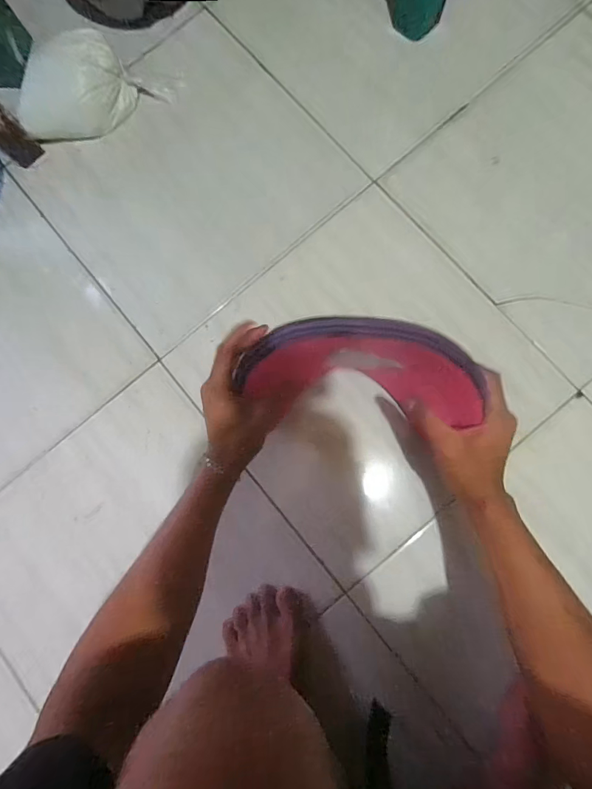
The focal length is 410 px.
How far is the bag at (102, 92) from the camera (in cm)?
58.8
